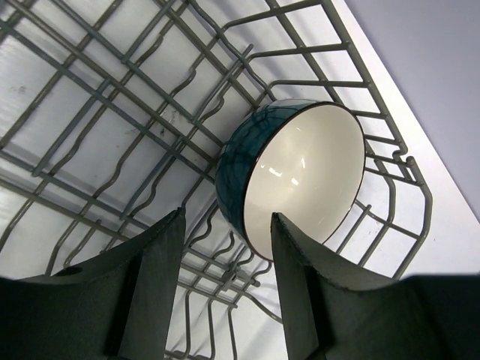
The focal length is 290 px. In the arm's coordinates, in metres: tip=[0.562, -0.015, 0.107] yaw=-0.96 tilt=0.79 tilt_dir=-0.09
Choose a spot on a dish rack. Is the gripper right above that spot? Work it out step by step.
Dish rack: at (125, 93)
Going straight down, the gripper lands at: (169, 176)
Offset right in the picture ≈ -0.026 m
Offset up in the picture ≈ 0.059 m
Picture right, in the arm's axes = (cos(yaw), sin(yaw)) = (cos(-0.96), sin(-0.96)) = (0.574, -0.819)
Picture up, in the arm's axes = (-sin(yaw), cos(yaw)) = (0.819, 0.574)
Move = offset right · picture right + offset up · picture up = -0.026 · (0.574, -0.819) + 0.059 · (0.819, 0.574) = (0.033, 0.055) m
Goal = tip + move = (0.562, -0.015) + (0.033, 0.055) = (0.595, 0.040) m
Distance to move = √(0.033² + 0.055²) = 0.064 m
Lined up (within 0.02 m)? 0.064 ≥ 0.02, so no
